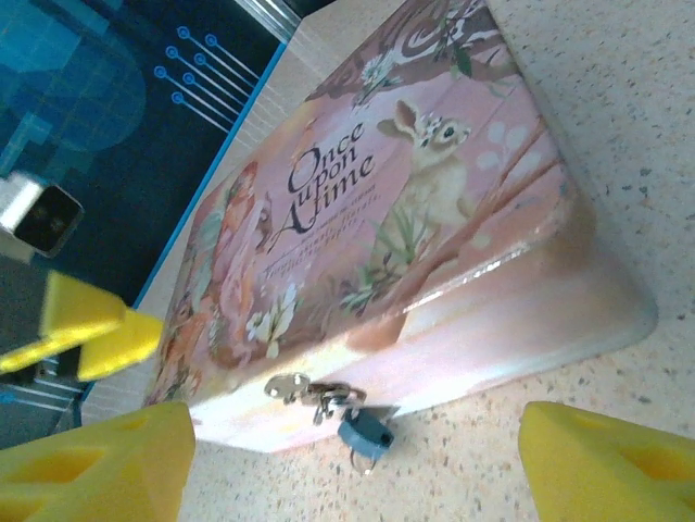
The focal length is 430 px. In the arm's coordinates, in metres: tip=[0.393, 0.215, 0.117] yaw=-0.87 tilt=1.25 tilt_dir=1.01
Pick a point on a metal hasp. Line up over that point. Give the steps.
Metal hasp: at (302, 389)
Spot straight below the gripper: (416, 444)
Error right in the image ≈ -0.063 m
Error up in the image ≈ 0.036 m
Image right, in the arm's axes = (cos(yaw), sin(yaw)) = (cos(-0.87), sin(-0.87)) = (0.645, -0.764)
Image up, in the arm's axes = (-sin(yaw), cos(yaw)) = (0.764, 0.645)
Move = error right × image right + error up × image up = -0.063 × (0.645, -0.764) + 0.036 × (0.764, 0.645) = (-0.013, 0.071) m
New position = tip + move = (0.393, 0.215) + (-0.013, 0.071) = (0.380, 0.286) m
Distance to move = √((-0.013)² + 0.071²) = 0.072 m
Lined up already (within 0.02 m)? 0.072 ≥ 0.02, so no
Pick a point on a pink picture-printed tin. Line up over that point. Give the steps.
Pink picture-printed tin: at (359, 207)
Spot straight below the gripper: (416, 444)
Error right in the image ≈ -0.015 m
Error up in the image ≈ 0.092 m
Image right, in the arm's axes = (cos(yaw), sin(yaw)) = (cos(-0.87), sin(-0.87)) = (0.645, -0.764)
Image up, in the arm's axes = (-sin(yaw), cos(yaw)) = (0.764, 0.645)
Move = error right × image right + error up × image up = -0.015 × (0.645, -0.764) + 0.092 × (0.764, 0.645) = (0.061, 0.071) m
New position = tip + move = (0.393, 0.215) + (0.061, 0.071) = (0.454, 0.286) m
Distance to move = √(0.061² + 0.071²) = 0.094 m
Lined up already (within 0.02 m)? 0.094 ≥ 0.02, so no
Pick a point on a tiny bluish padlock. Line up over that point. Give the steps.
Tiny bluish padlock: at (366, 433)
Spot straight below the gripper: (416, 444)
Error right in the image ≈ -0.069 m
Error up in the image ≈ 0.030 m
Image right, in the arm's axes = (cos(yaw), sin(yaw)) = (cos(-0.87), sin(-0.87)) = (0.645, -0.764)
Image up, in the arm's axes = (-sin(yaw), cos(yaw)) = (0.764, 0.645)
Move = error right × image right + error up × image up = -0.069 × (0.645, -0.764) + 0.030 × (0.764, 0.645) = (-0.022, 0.072) m
New position = tip + move = (0.393, 0.215) + (-0.022, 0.072) = (0.371, 0.287) m
Distance to move = √((-0.022)² + 0.072²) = 0.075 m
Lined up already (within 0.02 m)? 0.075 ≥ 0.02, so no
